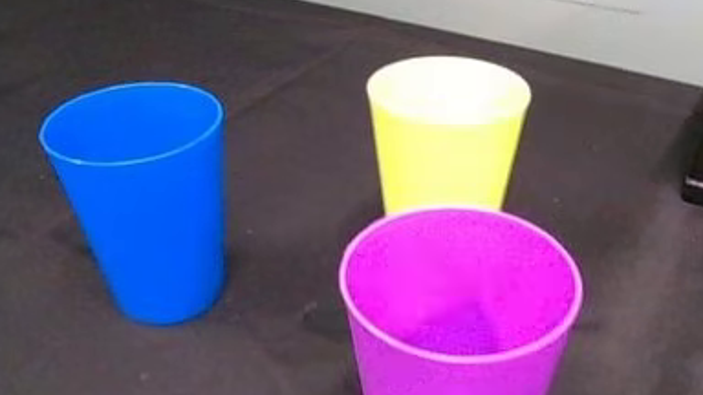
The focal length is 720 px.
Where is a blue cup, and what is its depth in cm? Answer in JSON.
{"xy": [165, 225], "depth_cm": 25.8}
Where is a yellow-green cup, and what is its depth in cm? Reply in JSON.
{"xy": [427, 103], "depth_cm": 31.5}
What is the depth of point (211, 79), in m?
0.48
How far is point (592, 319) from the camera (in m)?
0.30
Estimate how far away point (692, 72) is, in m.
0.73
